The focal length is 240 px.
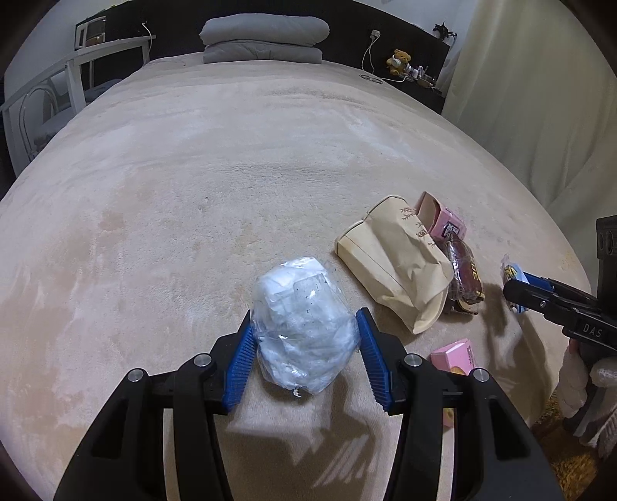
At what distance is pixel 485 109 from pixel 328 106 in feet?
5.114

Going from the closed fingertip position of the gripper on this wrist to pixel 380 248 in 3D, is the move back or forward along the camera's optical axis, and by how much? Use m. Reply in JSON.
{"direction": "forward", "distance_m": 0.028}

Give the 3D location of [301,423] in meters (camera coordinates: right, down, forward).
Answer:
(-0.005, 0.097, 0.115)

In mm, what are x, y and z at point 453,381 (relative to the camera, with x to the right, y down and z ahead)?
(53, 46, 67)

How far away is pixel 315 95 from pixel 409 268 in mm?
445

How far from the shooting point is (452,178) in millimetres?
347

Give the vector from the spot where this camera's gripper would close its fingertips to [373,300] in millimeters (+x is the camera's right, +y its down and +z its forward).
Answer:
(46, -4, 34)

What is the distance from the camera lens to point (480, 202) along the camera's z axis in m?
0.329

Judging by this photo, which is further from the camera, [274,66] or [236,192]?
[274,66]

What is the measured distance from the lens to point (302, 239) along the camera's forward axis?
0.610 ft

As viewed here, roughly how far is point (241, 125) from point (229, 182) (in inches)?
5.56

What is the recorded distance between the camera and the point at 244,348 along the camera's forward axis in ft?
0.299

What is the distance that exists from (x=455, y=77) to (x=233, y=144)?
203.9cm

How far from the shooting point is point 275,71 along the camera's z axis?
2.247ft

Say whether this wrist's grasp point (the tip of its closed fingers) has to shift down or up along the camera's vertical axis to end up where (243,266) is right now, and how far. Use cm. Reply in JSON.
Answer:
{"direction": "up", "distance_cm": 2.8}

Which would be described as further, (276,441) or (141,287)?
(141,287)

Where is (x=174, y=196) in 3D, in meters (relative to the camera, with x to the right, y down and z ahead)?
(-0.117, -0.053, 0.179)

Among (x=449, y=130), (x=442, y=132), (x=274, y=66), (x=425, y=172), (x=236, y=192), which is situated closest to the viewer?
(x=236, y=192)

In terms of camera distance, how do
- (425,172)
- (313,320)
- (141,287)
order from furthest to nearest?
(425,172) > (141,287) > (313,320)

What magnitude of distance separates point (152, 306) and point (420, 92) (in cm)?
206.8

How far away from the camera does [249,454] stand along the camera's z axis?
0.098 m

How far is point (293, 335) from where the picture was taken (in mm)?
89

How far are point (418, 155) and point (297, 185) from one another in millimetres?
268

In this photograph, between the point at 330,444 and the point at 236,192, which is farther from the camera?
the point at 236,192

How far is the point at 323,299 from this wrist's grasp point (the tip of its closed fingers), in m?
0.045

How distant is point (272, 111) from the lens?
1.088 feet

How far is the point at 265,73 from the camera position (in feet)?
2.069
